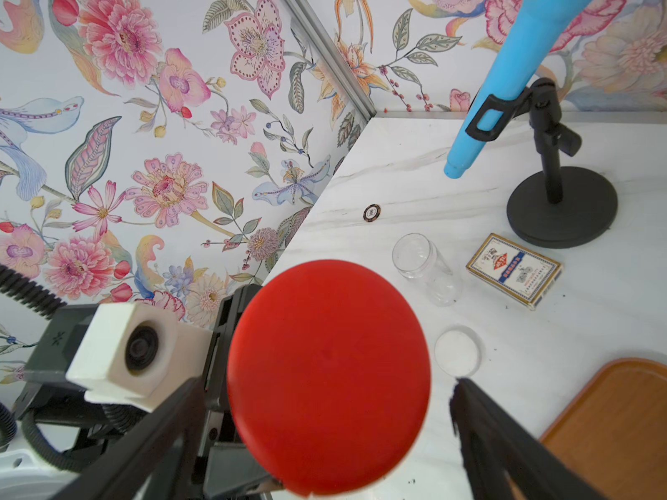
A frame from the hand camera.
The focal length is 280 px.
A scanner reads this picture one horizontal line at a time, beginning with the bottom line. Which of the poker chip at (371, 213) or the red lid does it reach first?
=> the red lid
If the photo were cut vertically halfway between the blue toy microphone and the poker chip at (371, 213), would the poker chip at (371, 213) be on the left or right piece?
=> left
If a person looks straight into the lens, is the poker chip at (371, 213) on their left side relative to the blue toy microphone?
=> no
